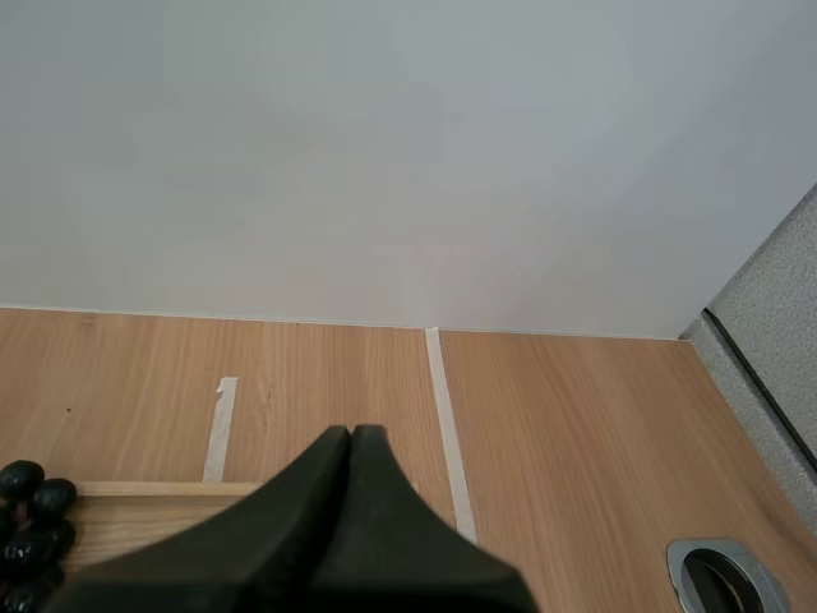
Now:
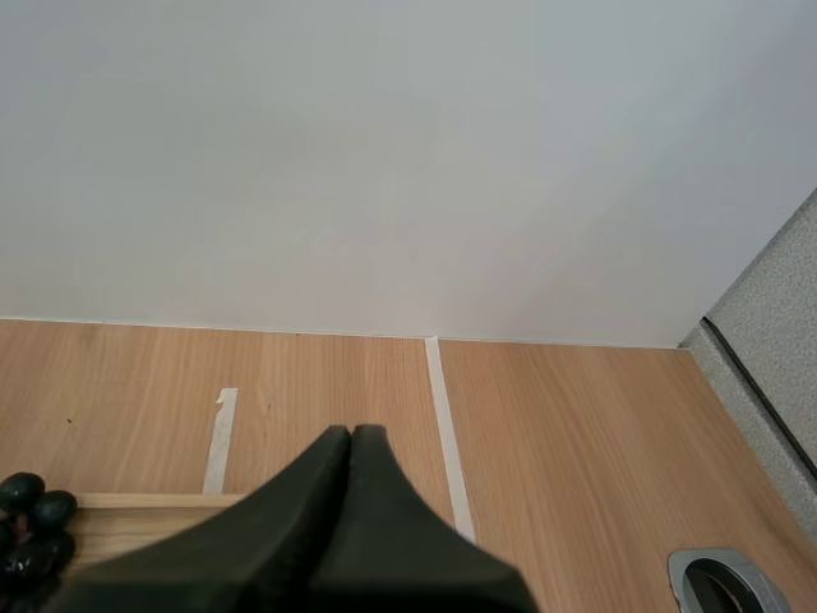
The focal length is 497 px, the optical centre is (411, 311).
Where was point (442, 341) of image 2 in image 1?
[442, 331]
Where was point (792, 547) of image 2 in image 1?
[790, 537]
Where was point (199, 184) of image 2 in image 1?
[198, 171]
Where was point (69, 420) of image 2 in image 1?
[68, 409]
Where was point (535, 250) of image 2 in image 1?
[536, 240]
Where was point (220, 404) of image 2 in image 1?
[219, 393]
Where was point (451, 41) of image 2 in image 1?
[453, 26]
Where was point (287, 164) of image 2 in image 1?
[287, 151]
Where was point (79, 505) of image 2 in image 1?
[79, 493]
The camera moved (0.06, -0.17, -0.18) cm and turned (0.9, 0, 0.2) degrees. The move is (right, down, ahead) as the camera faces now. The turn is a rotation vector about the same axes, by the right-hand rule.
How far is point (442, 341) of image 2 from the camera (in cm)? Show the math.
Match in image 1: (442, 331)
Lens distortion: small
Without the rotation = (442, 331) rotated by (-0.9, 0, -0.2) degrees = (442, 339)
Disparity in y = 339 - 341 = -2 px, too small to triangulate
Depth by eye ≈ 44.5 cm
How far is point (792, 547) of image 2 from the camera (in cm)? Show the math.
Match in image 1: (790, 537)
Lens distortion: small
Without the rotation = (790, 537) rotated by (-0.9, 0, -0.2) degrees = (794, 545)
Disparity in x = 794 - 792 = 2 px, too small to triangulate
Depth by eye ≈ 36.7 cm
